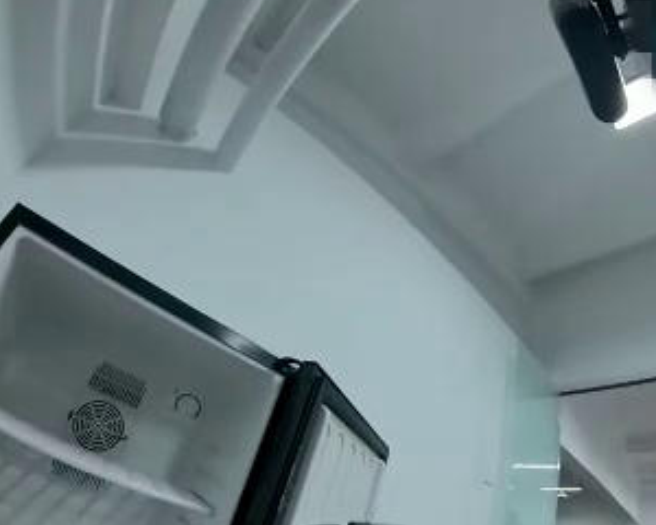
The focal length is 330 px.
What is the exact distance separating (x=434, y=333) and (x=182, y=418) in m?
1.306

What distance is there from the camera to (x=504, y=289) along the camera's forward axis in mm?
2351

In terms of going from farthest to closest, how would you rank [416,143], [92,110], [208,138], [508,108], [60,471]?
[416,143] → [508,108] → [208,138] → [92,110] → [60,471]

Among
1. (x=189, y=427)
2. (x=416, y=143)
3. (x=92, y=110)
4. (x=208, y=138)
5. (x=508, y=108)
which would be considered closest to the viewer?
(x=189, y=427)

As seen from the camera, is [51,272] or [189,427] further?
[189,427]

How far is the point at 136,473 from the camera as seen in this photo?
40.8 centimetres

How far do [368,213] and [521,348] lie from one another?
1501 millimetres

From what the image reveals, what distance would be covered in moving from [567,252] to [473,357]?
1.538 meters

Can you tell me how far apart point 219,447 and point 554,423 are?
2.572 metres

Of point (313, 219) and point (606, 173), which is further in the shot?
point (606, 173)

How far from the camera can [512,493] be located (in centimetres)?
137.9

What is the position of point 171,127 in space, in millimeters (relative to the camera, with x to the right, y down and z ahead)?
(-544, -497, 1133)

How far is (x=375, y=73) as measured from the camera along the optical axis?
187.2 centimetres

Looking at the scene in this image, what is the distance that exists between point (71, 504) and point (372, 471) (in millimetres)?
554

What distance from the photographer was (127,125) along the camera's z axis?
3.539 ft

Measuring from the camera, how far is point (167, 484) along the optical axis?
0.411 meters

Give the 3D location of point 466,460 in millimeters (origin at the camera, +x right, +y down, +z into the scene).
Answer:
(671, 907, 1288)

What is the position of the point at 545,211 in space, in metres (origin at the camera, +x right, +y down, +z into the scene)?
(1.606, -0.457, 2.267)

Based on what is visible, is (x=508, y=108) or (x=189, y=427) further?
(x=508, y=108)

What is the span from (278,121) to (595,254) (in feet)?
8.467

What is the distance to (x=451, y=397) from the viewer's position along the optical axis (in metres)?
1.414

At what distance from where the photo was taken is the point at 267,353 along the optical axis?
0.426 meters

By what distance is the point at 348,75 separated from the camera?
1916 mm
